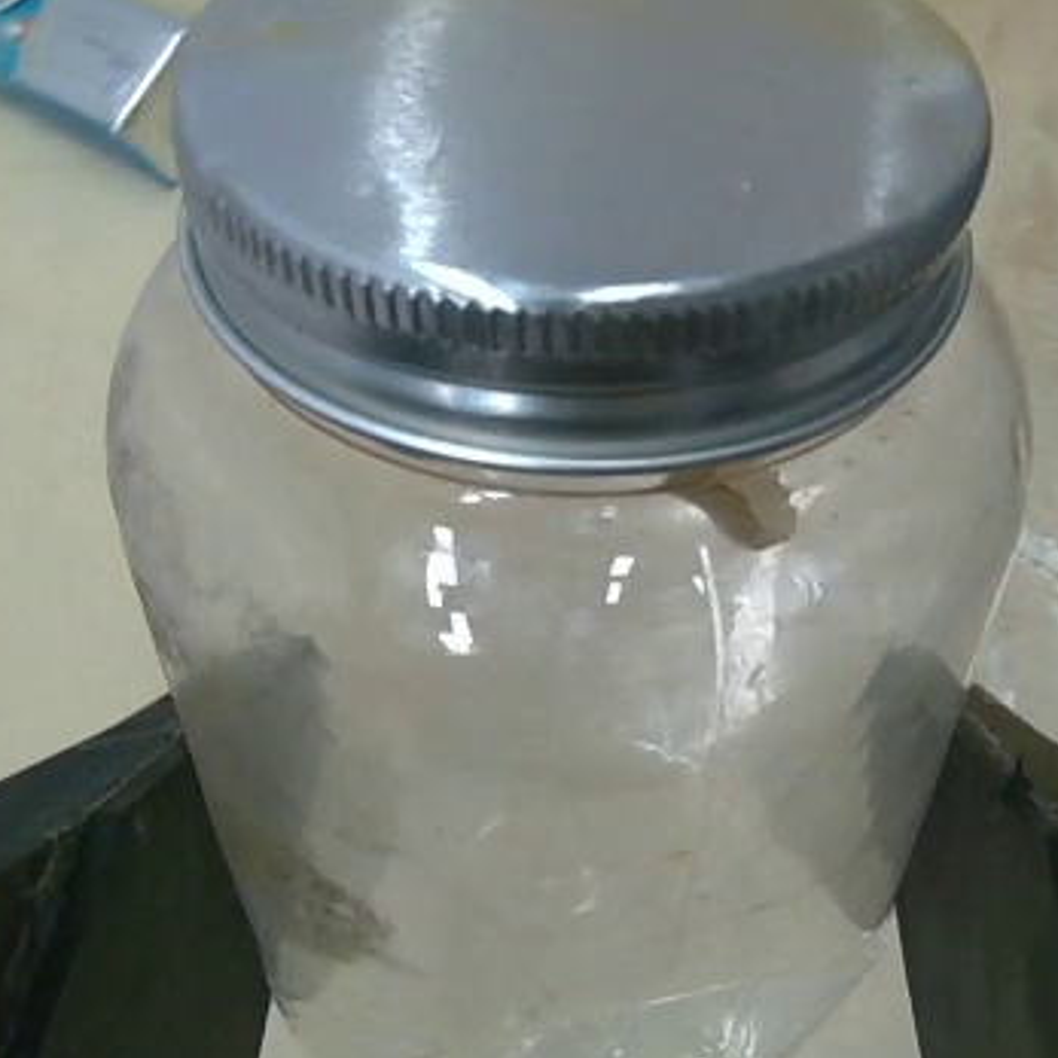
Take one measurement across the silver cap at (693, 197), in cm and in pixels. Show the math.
Physical span: about 4.5 cm
Endpoints: (183, 179), (969, 208)
Span in pixels = sqrt((969 - 183)^2 + (208 - 179)^2) = 787 px
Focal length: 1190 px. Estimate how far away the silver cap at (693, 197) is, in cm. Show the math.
Distance = focal length * physical span / span in pixels = 1190 * 4.5 / 787 = 6.8 cm
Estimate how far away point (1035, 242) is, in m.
0.40
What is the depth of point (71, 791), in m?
0.10
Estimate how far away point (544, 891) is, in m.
0.09
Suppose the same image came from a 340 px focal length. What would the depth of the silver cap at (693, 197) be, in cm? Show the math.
Distance = focal length * physical span / span in pixels = 340 * 4.5 / 787 = 1.9 cm
